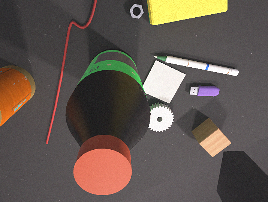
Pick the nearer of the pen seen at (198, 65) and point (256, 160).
pen seen at (198, 65)

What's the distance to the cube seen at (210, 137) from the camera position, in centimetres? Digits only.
31.3

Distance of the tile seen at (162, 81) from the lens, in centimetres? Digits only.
31.1

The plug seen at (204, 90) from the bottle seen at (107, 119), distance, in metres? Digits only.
0.222

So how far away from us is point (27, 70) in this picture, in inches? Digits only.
11.6

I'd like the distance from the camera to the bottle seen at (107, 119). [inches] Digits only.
5.1

